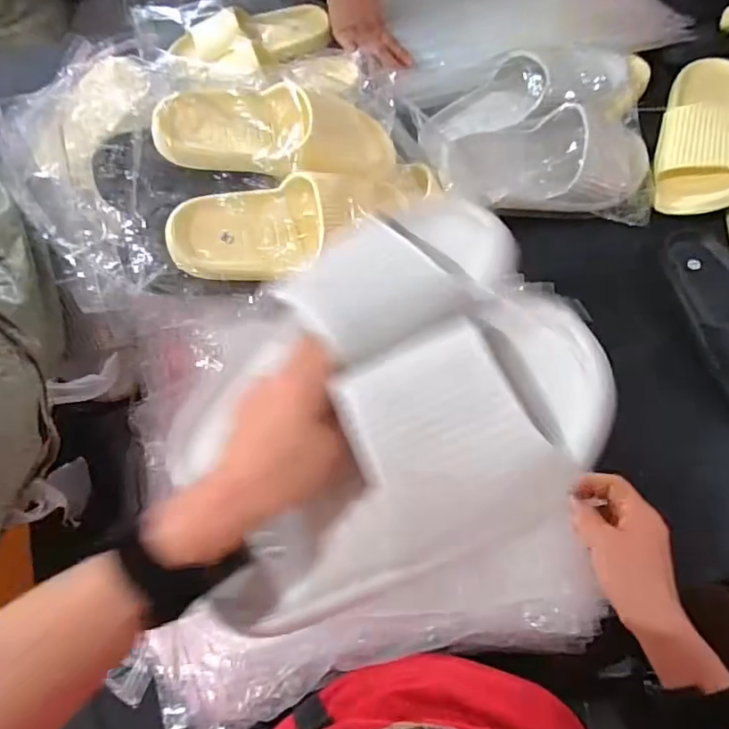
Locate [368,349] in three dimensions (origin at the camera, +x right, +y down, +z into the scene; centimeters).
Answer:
(0.2, -0.9, 31.1)

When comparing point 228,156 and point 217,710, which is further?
point 228,156

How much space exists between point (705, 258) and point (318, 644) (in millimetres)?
606

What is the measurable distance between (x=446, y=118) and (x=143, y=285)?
43.5cm

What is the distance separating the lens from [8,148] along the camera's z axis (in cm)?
58.4

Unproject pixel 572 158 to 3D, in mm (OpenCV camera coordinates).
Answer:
(233, -231, 591)

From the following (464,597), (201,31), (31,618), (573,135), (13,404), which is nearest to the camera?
(31,618)

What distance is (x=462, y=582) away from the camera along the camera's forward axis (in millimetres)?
472

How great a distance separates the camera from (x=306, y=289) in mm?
325

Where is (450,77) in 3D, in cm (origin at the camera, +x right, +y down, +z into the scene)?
(11.1, -37.2, 68.5)

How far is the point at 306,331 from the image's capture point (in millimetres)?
312

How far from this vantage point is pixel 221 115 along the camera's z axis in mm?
542

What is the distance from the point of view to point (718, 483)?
0.61 metres

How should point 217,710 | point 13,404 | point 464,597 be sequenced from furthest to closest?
point 464,597 → point 217,710 → point 13,404

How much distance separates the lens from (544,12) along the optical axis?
76.7cm

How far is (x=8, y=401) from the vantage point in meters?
0.36

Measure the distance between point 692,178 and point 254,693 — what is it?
2.436 feet

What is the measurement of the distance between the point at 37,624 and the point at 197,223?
37.2 centimetres

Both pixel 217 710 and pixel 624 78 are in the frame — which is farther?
pixel 624 78

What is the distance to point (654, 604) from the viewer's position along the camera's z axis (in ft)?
1.25

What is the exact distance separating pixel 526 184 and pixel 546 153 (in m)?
0.04

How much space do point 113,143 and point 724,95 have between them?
76.3cm

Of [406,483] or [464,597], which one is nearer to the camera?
[406,483]
